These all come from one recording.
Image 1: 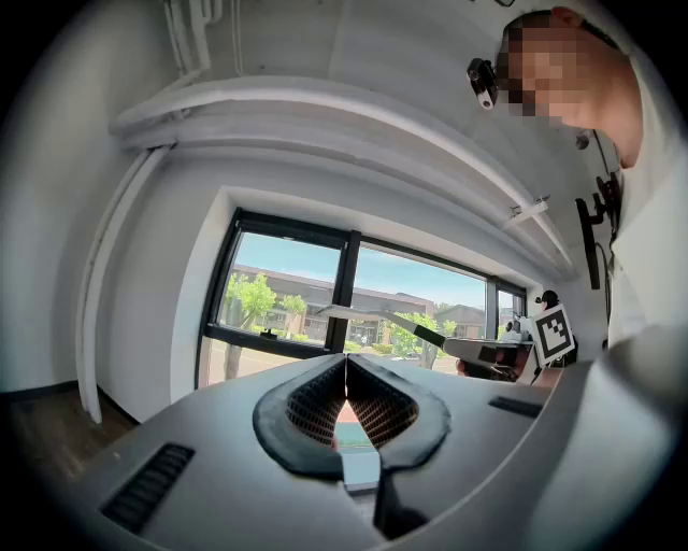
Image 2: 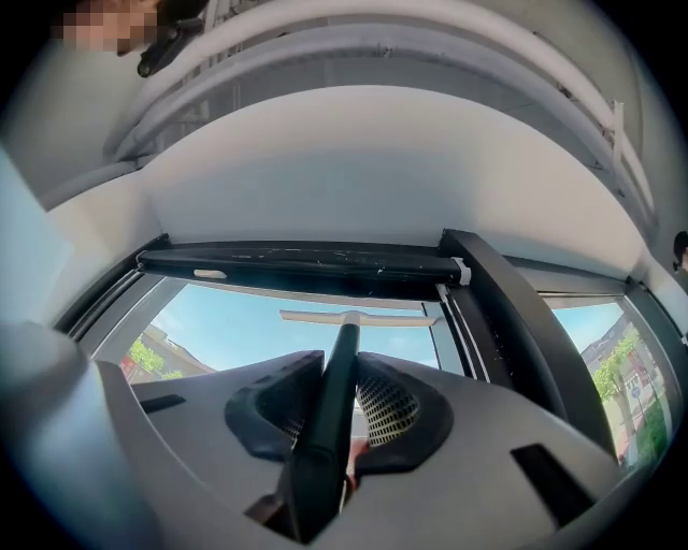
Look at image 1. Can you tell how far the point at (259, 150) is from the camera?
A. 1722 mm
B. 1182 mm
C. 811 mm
C.

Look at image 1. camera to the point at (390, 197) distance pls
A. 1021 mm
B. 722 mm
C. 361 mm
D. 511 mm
A.

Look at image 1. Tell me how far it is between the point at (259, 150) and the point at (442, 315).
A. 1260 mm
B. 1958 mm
B.

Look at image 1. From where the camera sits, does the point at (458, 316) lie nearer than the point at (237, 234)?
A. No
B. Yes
A.

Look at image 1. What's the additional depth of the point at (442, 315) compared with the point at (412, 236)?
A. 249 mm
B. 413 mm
A.

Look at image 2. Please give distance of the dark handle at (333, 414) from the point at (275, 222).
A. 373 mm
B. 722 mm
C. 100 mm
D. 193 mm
A.

